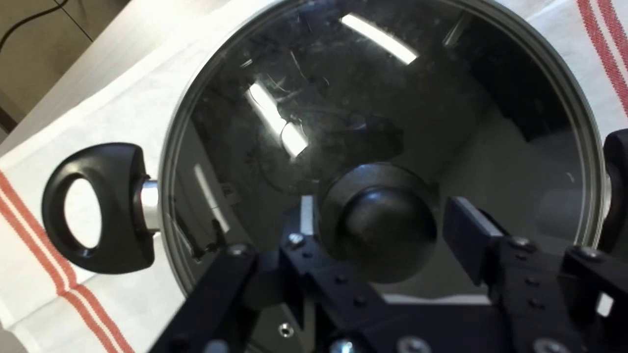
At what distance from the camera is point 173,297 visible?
1.125 ft

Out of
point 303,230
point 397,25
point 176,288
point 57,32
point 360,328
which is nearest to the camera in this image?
point 360,328

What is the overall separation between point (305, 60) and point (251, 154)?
5.6 cm

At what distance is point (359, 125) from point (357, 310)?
11.2 centimetres

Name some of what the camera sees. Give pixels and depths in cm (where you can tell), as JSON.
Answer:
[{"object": "glass lid", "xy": [363, 123]}, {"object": "rounded black knob", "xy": [390, 236], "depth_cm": 15.9}]

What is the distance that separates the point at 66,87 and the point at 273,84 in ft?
0.759

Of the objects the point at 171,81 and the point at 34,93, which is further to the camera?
the point at 34,93

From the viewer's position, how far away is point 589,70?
0.288m

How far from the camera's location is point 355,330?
0.079 m

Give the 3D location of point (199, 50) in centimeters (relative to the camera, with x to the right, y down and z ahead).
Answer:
(-9.5, -10.5, 29.8)

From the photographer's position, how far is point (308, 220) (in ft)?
0.455

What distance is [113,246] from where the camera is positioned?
0.722 ft

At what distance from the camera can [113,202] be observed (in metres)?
0.216

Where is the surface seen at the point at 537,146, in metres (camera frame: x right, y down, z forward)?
(0.124, -0.017, 0.200)

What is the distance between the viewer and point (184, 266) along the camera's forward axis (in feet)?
0.718

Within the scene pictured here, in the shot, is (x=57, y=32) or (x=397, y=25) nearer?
(x=397, y=25)

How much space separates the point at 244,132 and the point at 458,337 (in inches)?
5.49

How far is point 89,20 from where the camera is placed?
1131 millimetres
